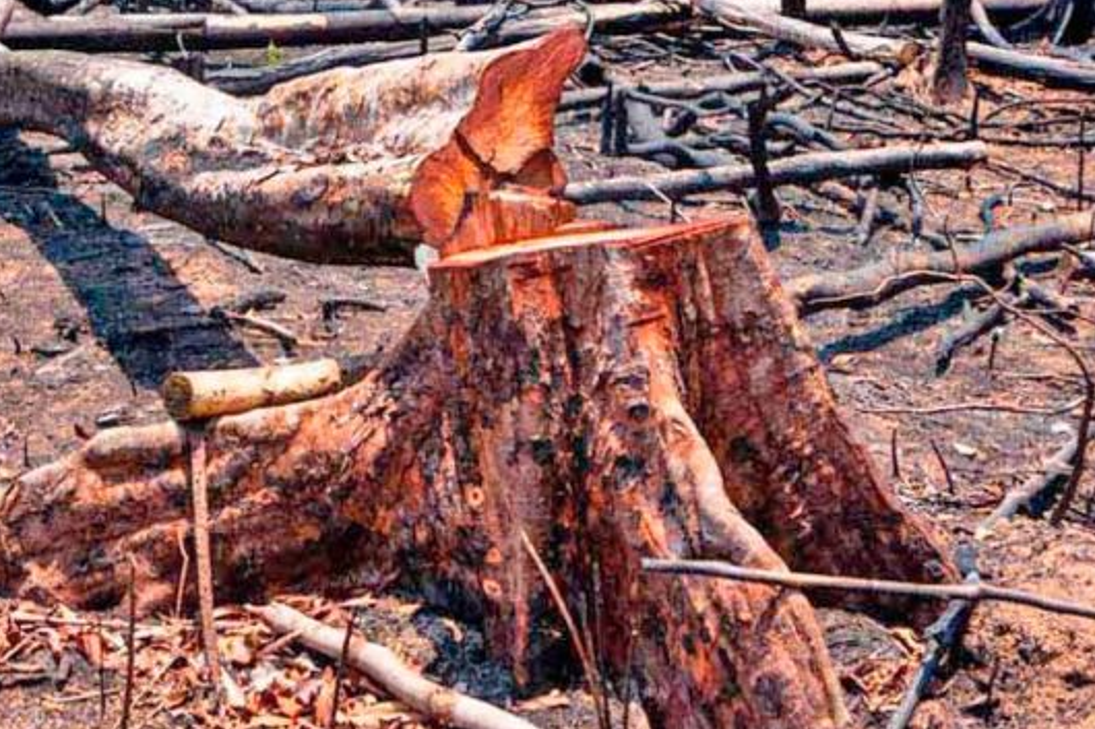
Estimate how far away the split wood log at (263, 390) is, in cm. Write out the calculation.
Edges: (161, 398), (342, 382)
Physical size: about 38.1 cm
Size in pixels = sqrt((342 - 161)^2 + (398 - 382)^2) = 182 px
Focal length: about 1450 px
Distance from the camera = focal length * physical size / size in pixels = 1450 * 38.1 / 182 = 303.5 cm
